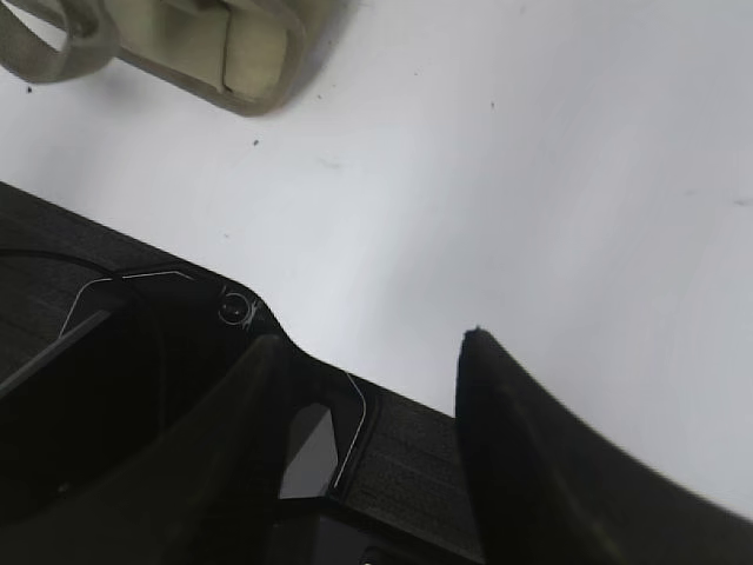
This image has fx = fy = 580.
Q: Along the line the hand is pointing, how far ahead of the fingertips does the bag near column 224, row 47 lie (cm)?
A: About 23.8 centimetres, forward only.
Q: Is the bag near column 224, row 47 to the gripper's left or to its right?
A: Easy: left.
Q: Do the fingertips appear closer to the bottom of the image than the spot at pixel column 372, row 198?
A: Yes.
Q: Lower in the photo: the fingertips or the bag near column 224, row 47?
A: The fingertips are lower in the photo.
